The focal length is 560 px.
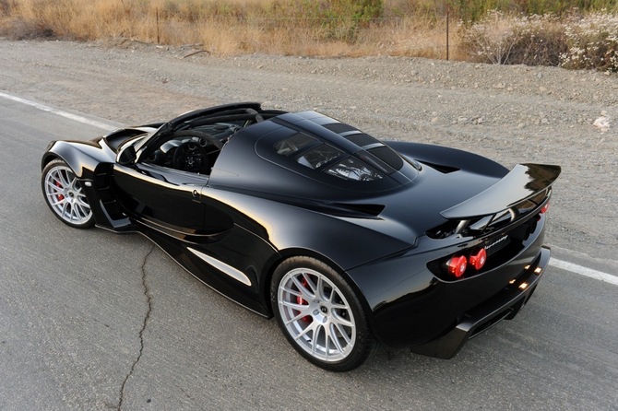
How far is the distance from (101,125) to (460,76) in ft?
21.8

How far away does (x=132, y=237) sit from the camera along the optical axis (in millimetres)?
4820

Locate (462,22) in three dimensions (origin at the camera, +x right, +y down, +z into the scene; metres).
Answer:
(3.52, -4.19, 12.74)

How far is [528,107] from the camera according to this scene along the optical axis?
8.87m

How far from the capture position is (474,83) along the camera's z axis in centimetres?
1044

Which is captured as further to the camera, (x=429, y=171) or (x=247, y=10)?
(x=247, y=10)

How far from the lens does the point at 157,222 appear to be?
4211 mm

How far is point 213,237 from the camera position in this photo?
146 inches

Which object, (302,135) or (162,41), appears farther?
(162,41)

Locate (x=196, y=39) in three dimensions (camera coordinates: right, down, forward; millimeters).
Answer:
(-3130, -4649, 15531)

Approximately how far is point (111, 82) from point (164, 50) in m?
3.75

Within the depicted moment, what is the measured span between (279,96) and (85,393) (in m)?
7.71

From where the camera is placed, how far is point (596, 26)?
426 inches

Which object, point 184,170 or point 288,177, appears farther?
point 184,170

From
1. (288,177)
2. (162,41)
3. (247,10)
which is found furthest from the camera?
(247,10)

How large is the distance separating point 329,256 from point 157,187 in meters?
1.72

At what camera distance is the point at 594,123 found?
26.2ft

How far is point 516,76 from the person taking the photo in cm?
1050

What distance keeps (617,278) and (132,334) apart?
3440 mm

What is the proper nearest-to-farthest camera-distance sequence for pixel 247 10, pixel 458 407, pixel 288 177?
pixel 458 407 < pixel 288 177 < pixel 247 10

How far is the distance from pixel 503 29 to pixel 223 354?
419 inches

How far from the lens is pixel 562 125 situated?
315 inches

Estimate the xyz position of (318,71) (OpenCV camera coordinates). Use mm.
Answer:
(210, -2905, 12039)
